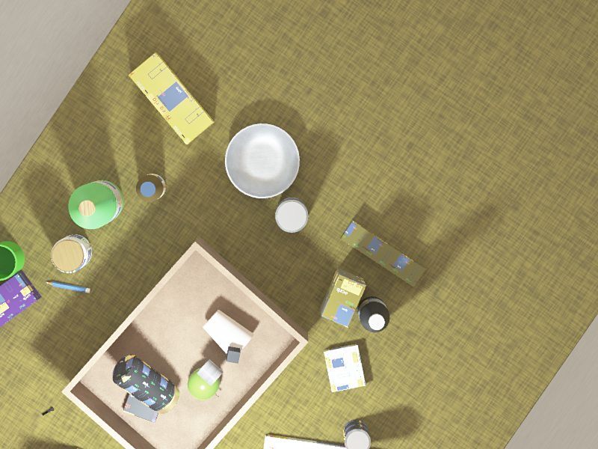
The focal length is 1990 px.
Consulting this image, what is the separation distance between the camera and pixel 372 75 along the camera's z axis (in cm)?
408.2

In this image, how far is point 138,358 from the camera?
3.989 metres

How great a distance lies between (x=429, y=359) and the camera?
411.4cm

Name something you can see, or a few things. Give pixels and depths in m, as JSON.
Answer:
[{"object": "jar", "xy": [146, 384], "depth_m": 3.984}, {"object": "cylinder", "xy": [210, 373], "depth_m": 4.015}]

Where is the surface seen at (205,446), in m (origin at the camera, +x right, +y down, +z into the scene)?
(-0.189, 0.446, 3.994)

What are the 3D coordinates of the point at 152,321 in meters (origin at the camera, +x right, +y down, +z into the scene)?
(-0.302, 0.200, 4.104)

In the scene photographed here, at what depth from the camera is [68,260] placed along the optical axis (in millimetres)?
3961

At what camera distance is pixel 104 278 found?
4.102m

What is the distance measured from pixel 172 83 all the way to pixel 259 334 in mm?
548

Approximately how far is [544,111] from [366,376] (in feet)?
2.159

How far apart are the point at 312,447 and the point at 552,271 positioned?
614mm

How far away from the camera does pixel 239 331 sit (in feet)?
13.284

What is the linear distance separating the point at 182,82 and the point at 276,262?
0.417m

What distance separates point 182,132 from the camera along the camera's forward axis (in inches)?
158.19

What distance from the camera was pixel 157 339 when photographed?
4.107 m
